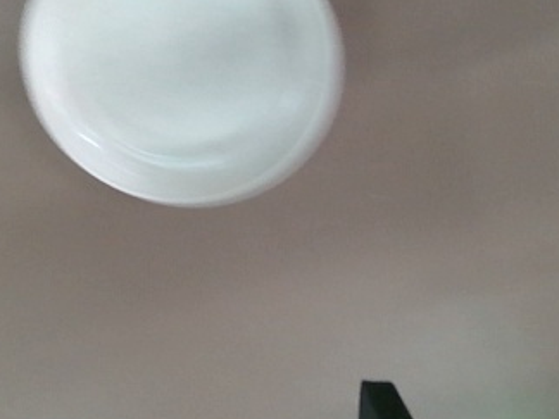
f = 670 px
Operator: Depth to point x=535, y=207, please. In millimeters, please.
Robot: 511 mm from the camera.
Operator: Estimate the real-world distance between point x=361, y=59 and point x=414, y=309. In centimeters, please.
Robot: ~22.1 cm
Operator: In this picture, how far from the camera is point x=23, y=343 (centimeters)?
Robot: That's 56.7 cm.
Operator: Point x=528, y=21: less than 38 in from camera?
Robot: Yep
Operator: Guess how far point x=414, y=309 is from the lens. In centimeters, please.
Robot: It's roughly 56.0 cm from the lens.
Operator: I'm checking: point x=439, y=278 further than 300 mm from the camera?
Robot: Yep
